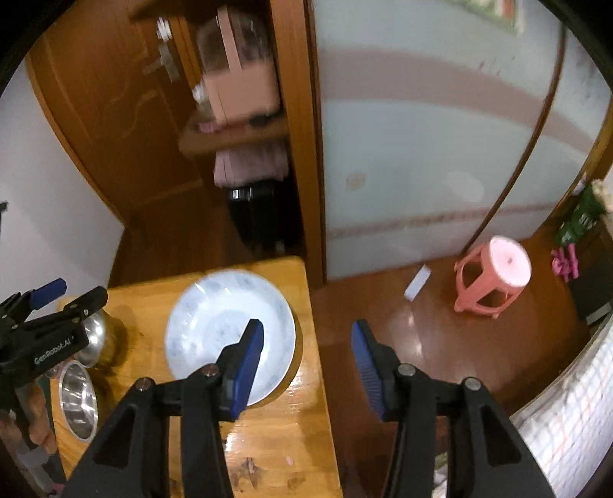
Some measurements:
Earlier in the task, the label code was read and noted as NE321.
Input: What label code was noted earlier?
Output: The label code noted earlier was NE321.
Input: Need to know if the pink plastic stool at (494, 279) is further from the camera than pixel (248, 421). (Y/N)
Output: Y.
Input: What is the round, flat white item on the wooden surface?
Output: A plate.
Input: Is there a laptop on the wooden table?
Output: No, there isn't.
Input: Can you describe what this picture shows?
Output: Robot grippers reach over a glossy wooden table with a white plate and metal bowls, in a room with a pink stool on a brown floor and frosted sliding panels behind.
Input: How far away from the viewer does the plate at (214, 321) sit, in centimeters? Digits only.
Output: 29.7
